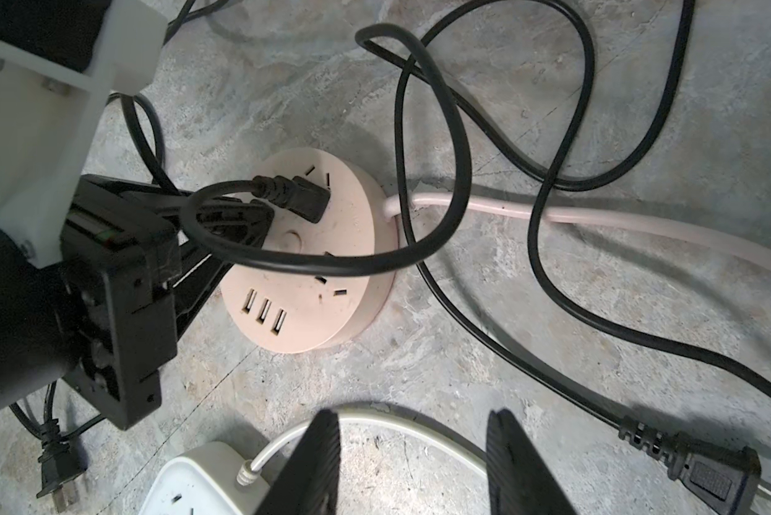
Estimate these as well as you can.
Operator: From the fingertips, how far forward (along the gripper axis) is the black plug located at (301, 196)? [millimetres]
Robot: 139 mm
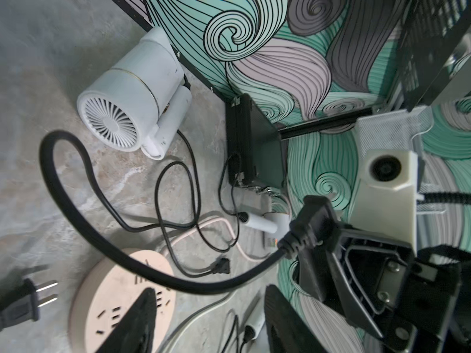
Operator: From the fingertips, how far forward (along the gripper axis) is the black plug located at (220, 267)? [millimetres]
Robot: 204 mm
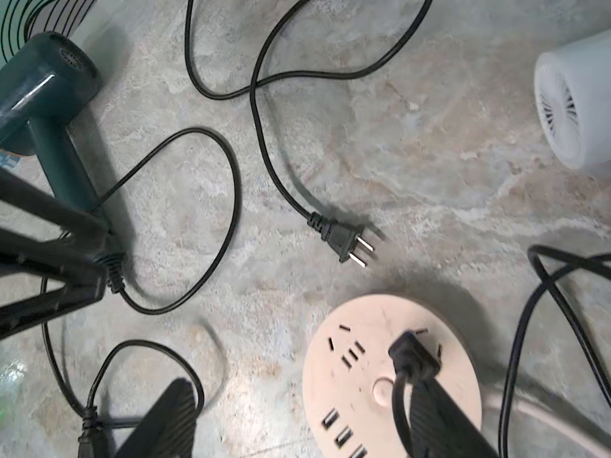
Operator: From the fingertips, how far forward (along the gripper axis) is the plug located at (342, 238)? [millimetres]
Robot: 169 mm
